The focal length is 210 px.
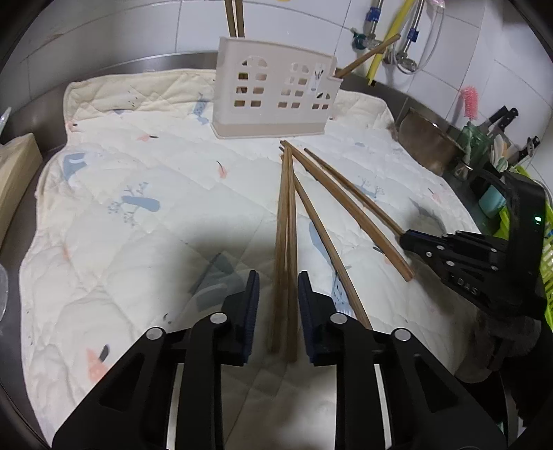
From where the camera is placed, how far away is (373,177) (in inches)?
11.28

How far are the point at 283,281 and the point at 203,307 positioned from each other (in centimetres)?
6.2

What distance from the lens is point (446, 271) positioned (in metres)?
0.132

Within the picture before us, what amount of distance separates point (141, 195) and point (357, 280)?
21.9 cm

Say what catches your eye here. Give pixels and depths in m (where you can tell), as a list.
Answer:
- beige utensil holder (273, 93): 0.246 m
- green rack (546, 249)
- quilted mat (138, 194): 0.181 m
- metal bowl (429, 142): 0.341 m

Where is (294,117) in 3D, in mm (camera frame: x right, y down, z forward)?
(24, -159, 293)

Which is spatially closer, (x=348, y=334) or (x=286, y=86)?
(x=348, y=334)

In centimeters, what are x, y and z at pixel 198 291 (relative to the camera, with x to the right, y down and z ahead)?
(-5.7, 4.8, 13.8)

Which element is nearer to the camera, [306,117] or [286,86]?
[286,86]

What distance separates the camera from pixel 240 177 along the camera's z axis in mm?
226

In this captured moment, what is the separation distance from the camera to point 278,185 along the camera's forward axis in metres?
0.230

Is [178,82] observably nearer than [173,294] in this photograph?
No

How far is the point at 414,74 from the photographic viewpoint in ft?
1.466

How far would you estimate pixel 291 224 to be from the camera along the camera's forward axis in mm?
193

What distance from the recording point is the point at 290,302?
0.147 m

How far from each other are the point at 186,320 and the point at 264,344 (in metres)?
0.054

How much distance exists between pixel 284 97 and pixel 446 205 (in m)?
0.332

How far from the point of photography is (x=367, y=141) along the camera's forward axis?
1.245 feet
